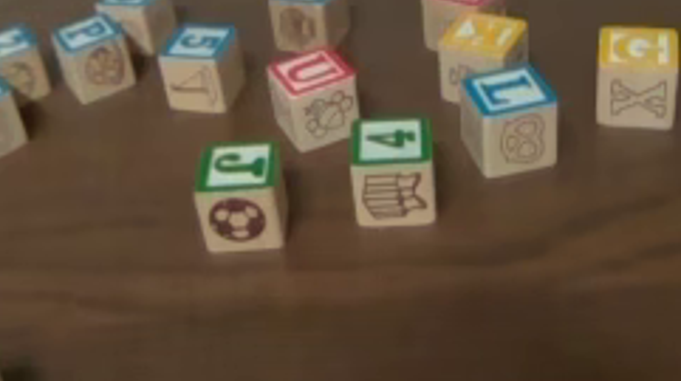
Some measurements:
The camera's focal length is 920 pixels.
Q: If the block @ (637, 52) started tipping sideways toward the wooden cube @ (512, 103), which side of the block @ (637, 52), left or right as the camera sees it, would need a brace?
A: left
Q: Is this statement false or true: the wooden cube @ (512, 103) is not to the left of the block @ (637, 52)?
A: false
